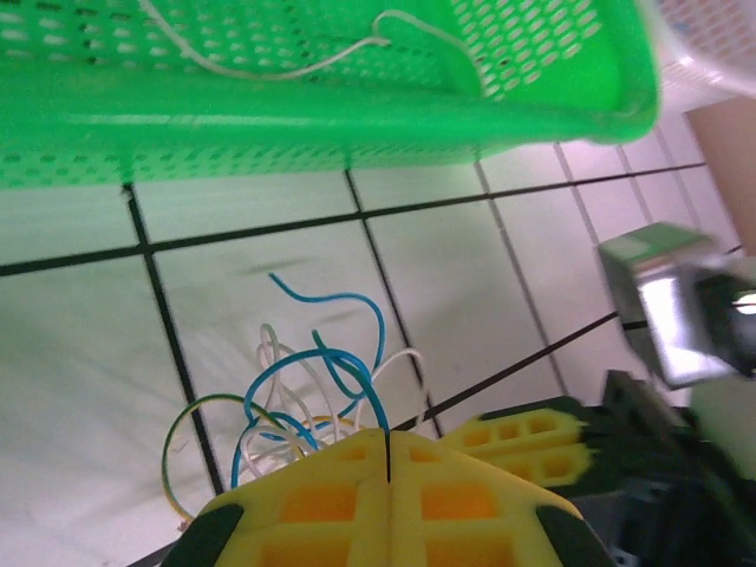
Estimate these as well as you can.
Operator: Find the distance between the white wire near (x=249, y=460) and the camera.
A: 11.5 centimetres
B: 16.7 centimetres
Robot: B
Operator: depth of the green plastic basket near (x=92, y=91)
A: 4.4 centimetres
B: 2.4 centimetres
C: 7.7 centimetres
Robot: C
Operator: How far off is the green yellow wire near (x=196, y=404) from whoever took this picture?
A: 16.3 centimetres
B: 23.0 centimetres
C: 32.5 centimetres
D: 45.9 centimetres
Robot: A
